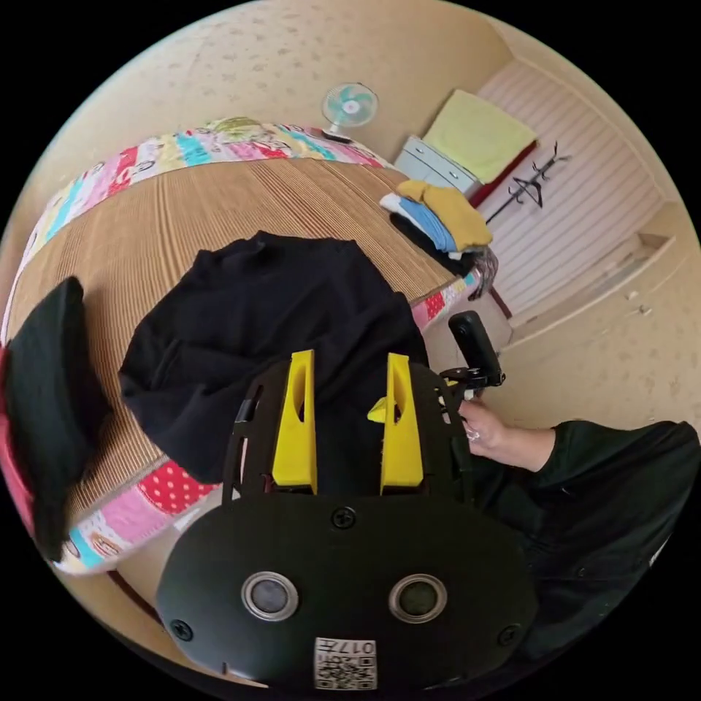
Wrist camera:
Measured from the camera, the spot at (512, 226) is 167.8 cm away.
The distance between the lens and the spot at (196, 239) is 35.0 cm.
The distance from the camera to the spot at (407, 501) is 5.0 cm.
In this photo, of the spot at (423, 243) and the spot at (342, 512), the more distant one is the spot at (423, 243).
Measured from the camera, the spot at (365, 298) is 41.4 cm away.
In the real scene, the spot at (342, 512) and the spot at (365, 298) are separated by 40.2 cm, point to point.
